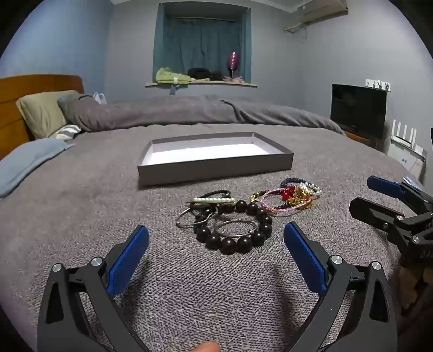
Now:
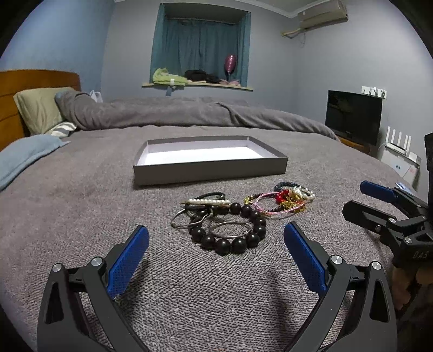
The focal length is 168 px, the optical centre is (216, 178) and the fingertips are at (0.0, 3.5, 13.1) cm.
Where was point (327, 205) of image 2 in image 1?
[334, 201]
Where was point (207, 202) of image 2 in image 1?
[212, 201]
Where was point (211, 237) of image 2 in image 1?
[216, 236]
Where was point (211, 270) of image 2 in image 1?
[216, 270]
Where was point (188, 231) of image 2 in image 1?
[193, 230]
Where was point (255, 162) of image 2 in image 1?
[260, 159]
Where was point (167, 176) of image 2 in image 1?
[172, 176]
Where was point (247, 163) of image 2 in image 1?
[252, 160]
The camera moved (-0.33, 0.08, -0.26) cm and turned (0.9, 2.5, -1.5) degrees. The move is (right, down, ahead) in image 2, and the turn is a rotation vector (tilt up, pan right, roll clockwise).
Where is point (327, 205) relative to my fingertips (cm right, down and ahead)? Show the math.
In image 1: (334, 201)
Lens distortion: too large to triangulate
Depth ≈ 20.9 cm
Right of the camera ≈ 16.7 cm
Down from the camera ≈ 3.9 cm
Offset = (right, down, depth) − fingertips = (16.7, 3.9, 20.9) − (0.0, 3.5, 13.1) = (16.7, 0.4, 7.8) cm
Between the fingers? no
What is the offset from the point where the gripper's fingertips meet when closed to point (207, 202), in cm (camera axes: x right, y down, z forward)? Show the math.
In image 1: (212, 201)
Lens distortion: small
Corrected for the turn = (212, 201) rotated by (-0.9, -2.5, 1.5) degrees = (204, 204)
Parallax in x = 204 − 207 = -3 px, too small to triangulate
Depth ≈ 19.9 cm
Right of the camera = (x − centre x) × depth / focal length = (207 − 216) × 19.9 / 168 = -1.1 cm
Down from the camera = (y − centre y) × depth / focal length = (202 − 178) × 19.9 / 168 = 2.8 cm
Offset = (right, down, depth) − fingertips = (-1.1, 2.8, 19.9) − (0.0, 3.5, 13.1) = (-1.1, -0.7, 6.8) cm
Between the fingers? no
